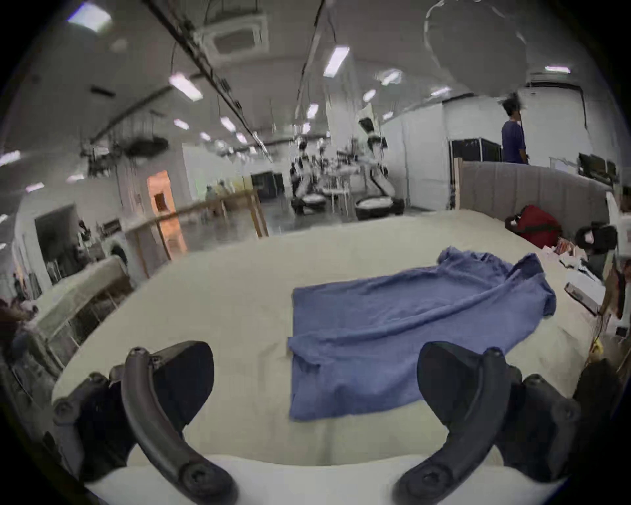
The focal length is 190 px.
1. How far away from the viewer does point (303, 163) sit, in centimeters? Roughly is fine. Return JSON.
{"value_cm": 341}
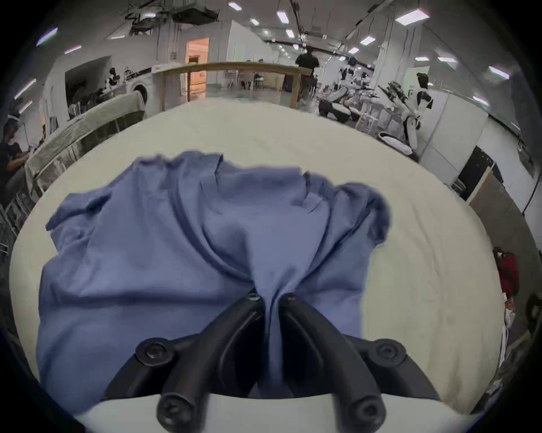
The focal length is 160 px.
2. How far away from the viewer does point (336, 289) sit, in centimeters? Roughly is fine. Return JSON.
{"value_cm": 14}
